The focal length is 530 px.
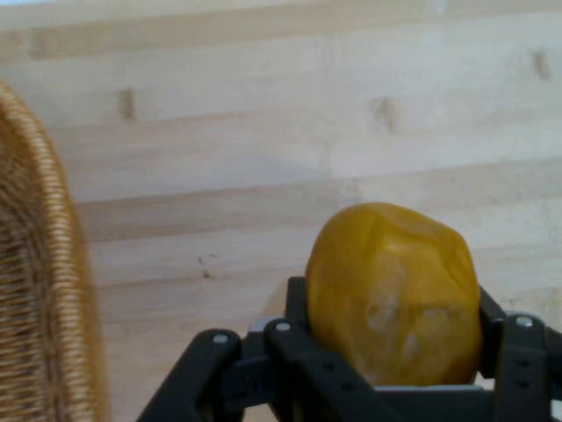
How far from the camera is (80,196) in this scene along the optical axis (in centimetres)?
30.2

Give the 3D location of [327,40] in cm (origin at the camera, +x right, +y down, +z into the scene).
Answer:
(2.9, -10.6, 33.2)

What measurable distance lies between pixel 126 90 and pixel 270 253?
0.443 feet

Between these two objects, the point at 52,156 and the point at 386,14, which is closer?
the point at 52,156

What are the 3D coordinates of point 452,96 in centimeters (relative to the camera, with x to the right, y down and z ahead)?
(10.2, -6.8, 31.7)

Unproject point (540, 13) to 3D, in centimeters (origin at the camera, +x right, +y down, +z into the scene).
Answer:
(16.2, -12.3, 33.4)

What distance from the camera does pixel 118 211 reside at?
299mm

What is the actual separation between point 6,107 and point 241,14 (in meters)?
0.163

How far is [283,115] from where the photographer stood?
316mm

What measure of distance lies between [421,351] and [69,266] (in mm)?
141

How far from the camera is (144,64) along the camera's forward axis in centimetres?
32.9

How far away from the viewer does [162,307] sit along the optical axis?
0.281 m

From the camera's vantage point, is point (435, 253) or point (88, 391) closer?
point (435, 253)

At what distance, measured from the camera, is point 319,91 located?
0.320m

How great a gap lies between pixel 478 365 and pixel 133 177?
0.720 feet

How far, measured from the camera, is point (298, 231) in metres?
0.293

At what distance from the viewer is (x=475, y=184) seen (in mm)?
299

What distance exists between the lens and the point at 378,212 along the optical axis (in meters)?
0.165

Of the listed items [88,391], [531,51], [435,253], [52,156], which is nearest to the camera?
[435,253]

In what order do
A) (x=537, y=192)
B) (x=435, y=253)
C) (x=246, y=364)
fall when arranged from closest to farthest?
1. (x=246, y=364)
2. (x=435, y=253)
3. (x=537, y=192)

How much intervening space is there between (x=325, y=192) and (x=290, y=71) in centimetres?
8.2

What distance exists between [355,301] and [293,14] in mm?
246

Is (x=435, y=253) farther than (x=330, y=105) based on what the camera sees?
No
